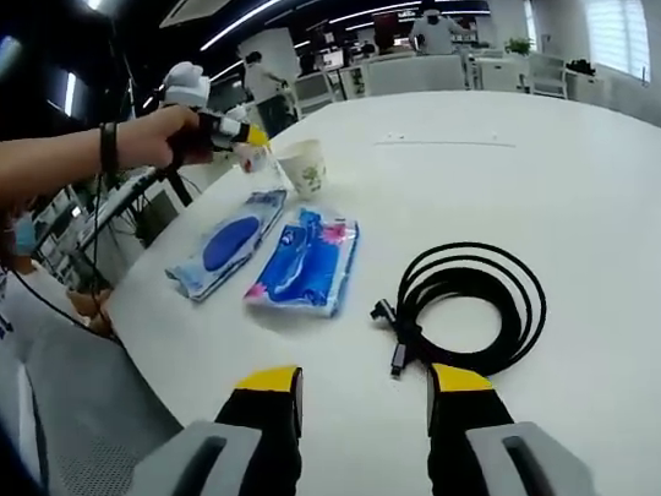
farther from camera (the cup @ (305,165) vs the spot at (320,436))	cup @ (305,165)
farther from camera (the spot at (253,227) vs the spot at (217,305))	spot at (253,227)
farther from camera (the spot at (160,341) vs the spot at (332,94))	spot at (332,94)
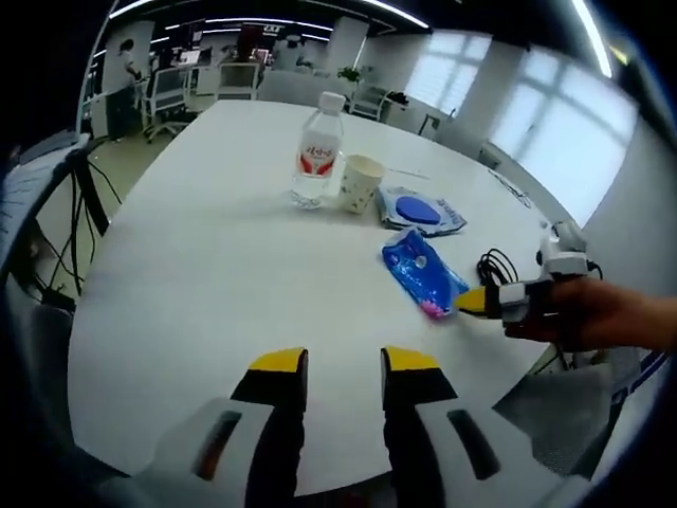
farther from camera (the spot at (293,318) vs the spot at (487,142))	spot at (487,142)
farther from camera (the spot at (517,265) vs the spot at (358,341))	spot at (517,265)
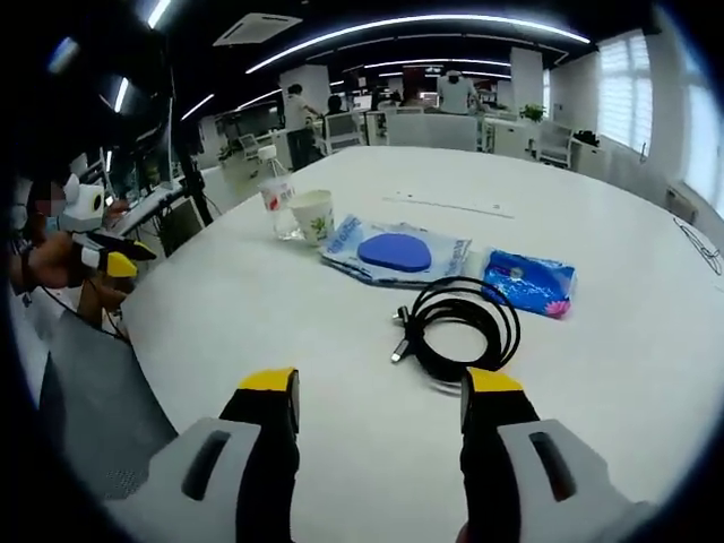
farther from camera (the blue tissue pack @ (529,283) vs the spot at (278,275))	spot at (278,275)
farther from camera (the paper cup @ (311,214) vs the spot at (464,191))	spot at (464,191)
